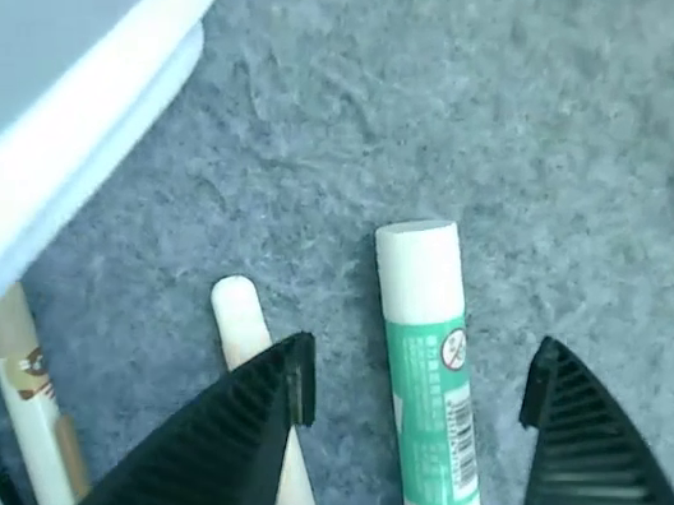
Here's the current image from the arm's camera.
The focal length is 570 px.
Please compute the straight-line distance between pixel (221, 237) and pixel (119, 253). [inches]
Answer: 1.0 inches
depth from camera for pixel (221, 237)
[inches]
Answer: 6.0 inches
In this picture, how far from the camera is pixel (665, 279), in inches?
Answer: 6.0 inches
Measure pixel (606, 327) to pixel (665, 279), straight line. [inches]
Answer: 0.8 inches
